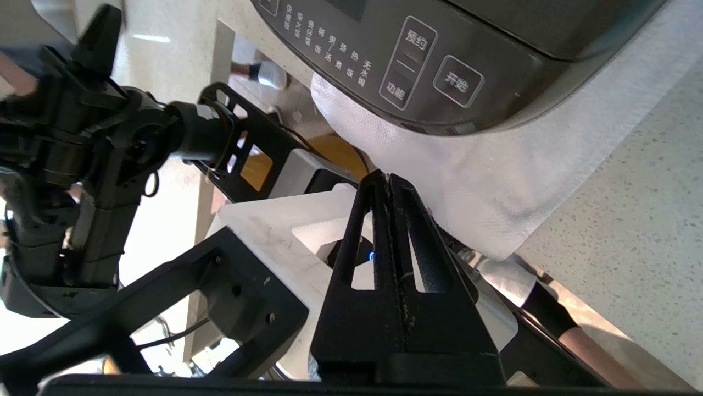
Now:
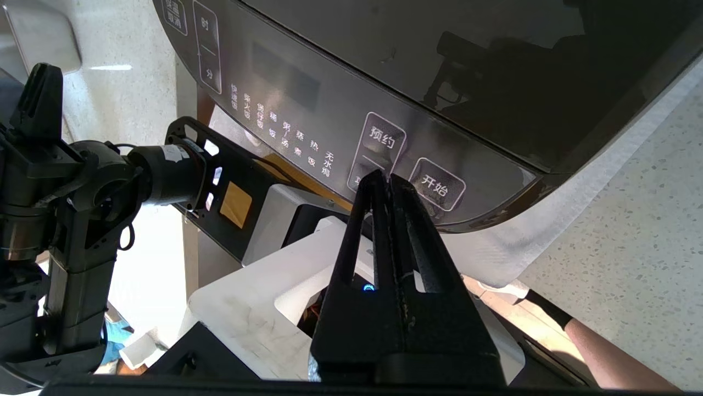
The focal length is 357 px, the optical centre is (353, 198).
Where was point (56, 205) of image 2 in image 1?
[97, 139]
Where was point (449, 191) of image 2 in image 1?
[469, 86]
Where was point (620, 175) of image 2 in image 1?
[623, 147]
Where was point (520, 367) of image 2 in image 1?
[513, 334]
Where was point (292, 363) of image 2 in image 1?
[305, 273]
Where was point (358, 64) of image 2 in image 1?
out of view
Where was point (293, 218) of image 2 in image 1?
[312, 178]
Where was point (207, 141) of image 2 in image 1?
[237, 105]
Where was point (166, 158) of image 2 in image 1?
[199, 114]
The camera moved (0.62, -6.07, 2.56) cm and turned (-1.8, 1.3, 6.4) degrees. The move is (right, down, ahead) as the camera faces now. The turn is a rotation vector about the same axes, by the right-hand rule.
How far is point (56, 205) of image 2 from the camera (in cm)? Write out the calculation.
Match in image 1: (97, 139)
Lens distortion: small
Corrected for the turn = (97, 139) rotated by (1.8, -1.3, -6.4) degrees = (78, 156)
Shift in y = 156 - 205 = -49 px
Pixels from centre = 156 - 198 = -42 px
Depth = (focal length · move down - pixels from centre · move ahead) / shift = (357 · (-6.07) - (-42) · 2.56) / (-49) = (-2166.99 - (-107.52)) / (-49) = -2059.47 / (-49) = 42.0 cm
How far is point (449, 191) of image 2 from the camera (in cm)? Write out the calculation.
Match in image 1: (469, 86)
Lens distortion: small
Corrected for the turn = (469, 86) rotated by (1.8, -1.3, -6.4) degrees = (447, 62)
Shift in y = 62 - 191 = -129 px
Pixels from centre = 62 - 198 = -136 px
Depth = (focal length · move down - pixels from centre · move ahead) / shift = (357 · (-6.07) - (-136) · 2.56) / (-129) = (-2166.99 - (-348.16)) / (-129) = -1818.83 / (-129) = 14.1 cm
